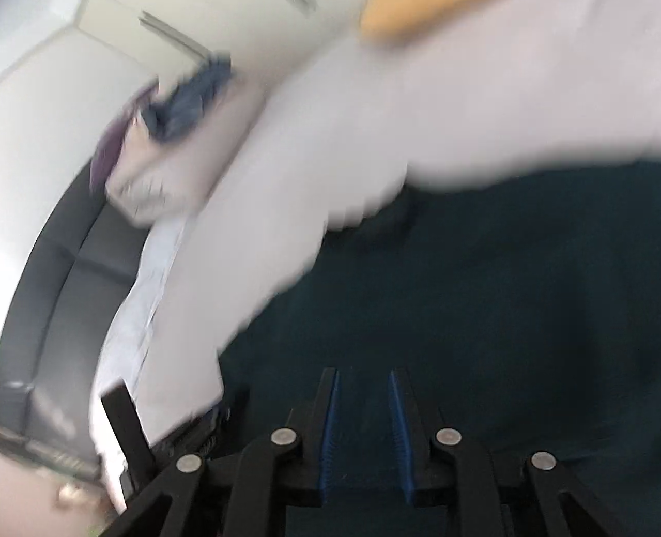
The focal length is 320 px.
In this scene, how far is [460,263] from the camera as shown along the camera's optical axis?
0.599ft

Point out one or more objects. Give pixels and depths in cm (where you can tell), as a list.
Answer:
- dark sofa (52, 309)
- dark sweater (542, 324): 12.6 cm

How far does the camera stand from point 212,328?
19.13 inches

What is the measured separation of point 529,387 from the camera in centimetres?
11.8

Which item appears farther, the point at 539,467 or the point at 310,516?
the point at 310,516

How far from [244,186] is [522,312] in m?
0.715

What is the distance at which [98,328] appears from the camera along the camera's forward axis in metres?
1.054

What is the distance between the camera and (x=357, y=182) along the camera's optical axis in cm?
35.7

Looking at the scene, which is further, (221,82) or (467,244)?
(221,82)

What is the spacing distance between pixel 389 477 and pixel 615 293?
0.504 ft

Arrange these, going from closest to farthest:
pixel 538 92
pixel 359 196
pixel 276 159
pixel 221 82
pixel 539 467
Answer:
pixel 539 467 → pixel 538 92 → pixel 359 196 → pixel 276 159 → pixel 221 82

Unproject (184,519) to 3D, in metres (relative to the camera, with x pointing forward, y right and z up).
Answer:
(0.044, -0.032, -0.050)

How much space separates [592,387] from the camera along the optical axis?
0.306 ft

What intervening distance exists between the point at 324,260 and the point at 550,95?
0.269 meters

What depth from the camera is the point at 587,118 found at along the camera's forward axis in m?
0.167

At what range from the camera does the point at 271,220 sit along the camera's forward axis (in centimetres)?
49.8

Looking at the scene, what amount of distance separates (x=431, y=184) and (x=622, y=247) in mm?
156

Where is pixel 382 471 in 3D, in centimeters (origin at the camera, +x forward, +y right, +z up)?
(15.3, 2.7, -11.7)
